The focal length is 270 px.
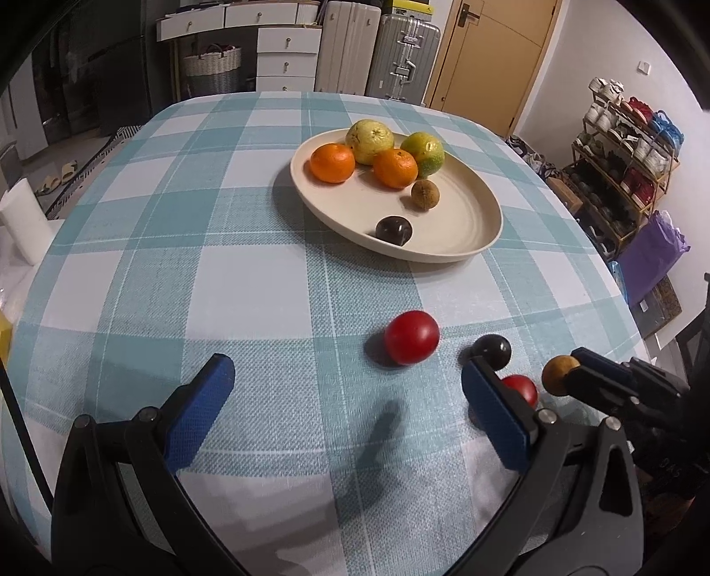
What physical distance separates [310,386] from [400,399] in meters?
0.050

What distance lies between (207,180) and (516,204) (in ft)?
1.192

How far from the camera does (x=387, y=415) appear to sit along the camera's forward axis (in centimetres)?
13.2

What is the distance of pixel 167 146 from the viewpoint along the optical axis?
0.872ft

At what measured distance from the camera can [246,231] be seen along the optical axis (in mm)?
195

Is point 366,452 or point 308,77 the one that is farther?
point 308,77

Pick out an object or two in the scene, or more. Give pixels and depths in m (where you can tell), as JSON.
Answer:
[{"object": "cream plate", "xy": [471, 221], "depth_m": 0.242}, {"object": "red tomato", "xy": [411, 337], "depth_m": 0.136}, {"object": "white paper roll", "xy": [22, 226]}]

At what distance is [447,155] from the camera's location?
11.00 inches

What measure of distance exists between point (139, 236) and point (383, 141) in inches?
9.34

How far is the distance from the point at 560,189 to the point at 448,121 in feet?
4.158

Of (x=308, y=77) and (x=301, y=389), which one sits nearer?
(x=301, y=389)

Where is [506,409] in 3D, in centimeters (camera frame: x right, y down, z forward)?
(5.3, 4.4, 7.2)

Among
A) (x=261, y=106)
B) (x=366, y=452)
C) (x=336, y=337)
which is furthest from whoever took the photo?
(x=261, y=106)

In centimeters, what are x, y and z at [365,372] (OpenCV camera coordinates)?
(1.0, 5.3, 14.6)

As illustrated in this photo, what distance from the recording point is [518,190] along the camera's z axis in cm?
32.8

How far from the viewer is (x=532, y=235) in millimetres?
263

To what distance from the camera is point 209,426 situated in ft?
0.266

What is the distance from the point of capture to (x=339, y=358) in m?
0.149
